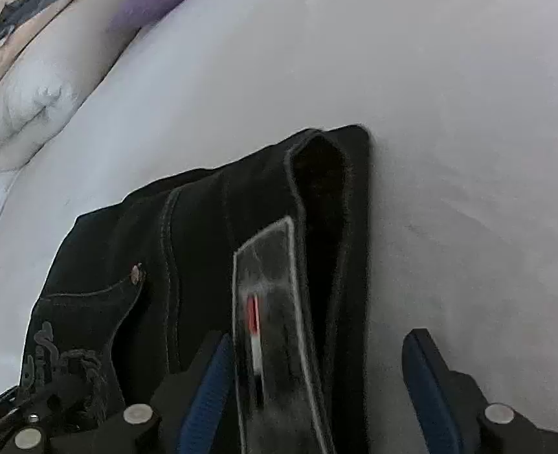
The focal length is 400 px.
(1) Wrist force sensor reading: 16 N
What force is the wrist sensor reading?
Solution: 16 N
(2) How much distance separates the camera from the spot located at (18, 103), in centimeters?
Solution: 81 cm
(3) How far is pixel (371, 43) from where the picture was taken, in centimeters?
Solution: 22 cm
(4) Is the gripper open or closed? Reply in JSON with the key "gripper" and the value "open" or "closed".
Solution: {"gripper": "open"}
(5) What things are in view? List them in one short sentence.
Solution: In view are a pair of dark jeans or trousers, a pale sheet-like surface, a bunched white fabric item, a bit of something purple, and the gripper's fingers.
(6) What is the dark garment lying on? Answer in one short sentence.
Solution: The dark garment is lying on a pale, sheet-like surface.
